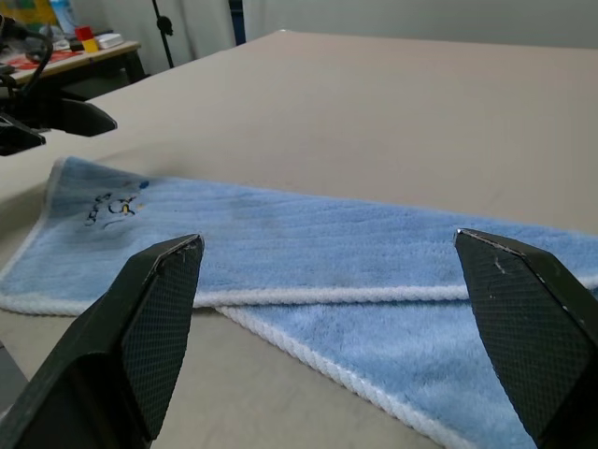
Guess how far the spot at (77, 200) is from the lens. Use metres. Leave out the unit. 0.343
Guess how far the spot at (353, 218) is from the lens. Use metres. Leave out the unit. 0.275
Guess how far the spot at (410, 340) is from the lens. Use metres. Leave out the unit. 0.190
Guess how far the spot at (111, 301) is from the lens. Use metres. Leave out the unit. 0.064
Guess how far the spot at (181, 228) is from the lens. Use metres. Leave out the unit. 0.295
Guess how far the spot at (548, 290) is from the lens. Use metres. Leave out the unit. 0.066
